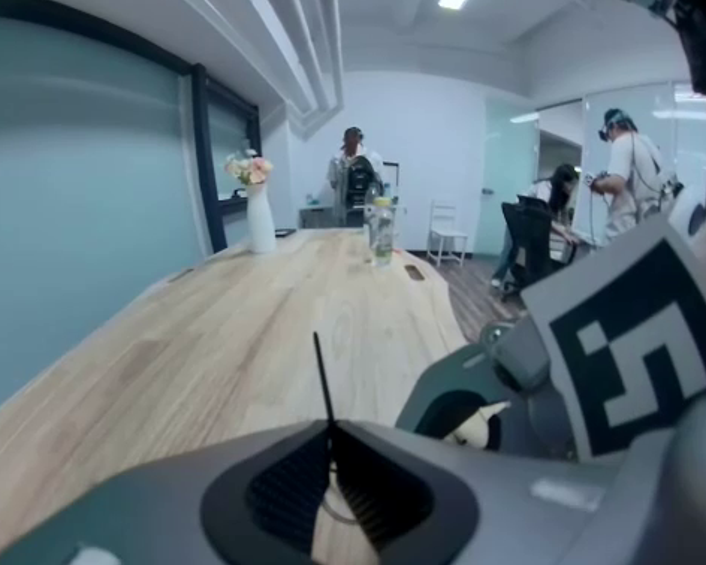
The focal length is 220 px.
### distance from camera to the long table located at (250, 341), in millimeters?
About 299 millimeters.

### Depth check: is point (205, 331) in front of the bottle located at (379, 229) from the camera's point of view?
Yes.

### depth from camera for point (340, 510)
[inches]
About 4.5 inches.

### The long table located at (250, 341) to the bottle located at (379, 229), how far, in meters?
About 0.439 meters.

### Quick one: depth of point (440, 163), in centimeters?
About 302.0 centimeters.

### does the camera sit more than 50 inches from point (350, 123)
Yes.

